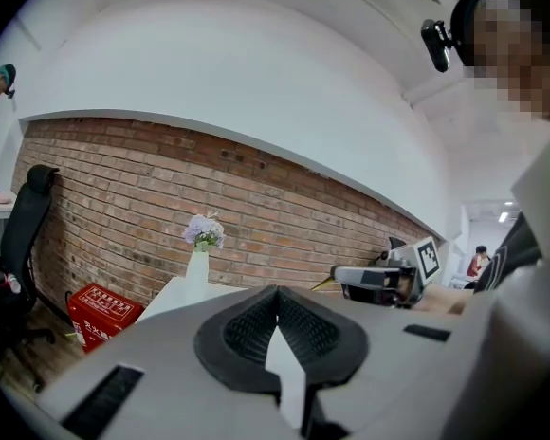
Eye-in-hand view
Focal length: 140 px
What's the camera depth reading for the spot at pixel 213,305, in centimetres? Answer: 7.1 centimetres.
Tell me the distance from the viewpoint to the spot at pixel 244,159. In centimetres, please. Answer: 67.6 centimetres.
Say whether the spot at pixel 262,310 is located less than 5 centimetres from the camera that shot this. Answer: No.
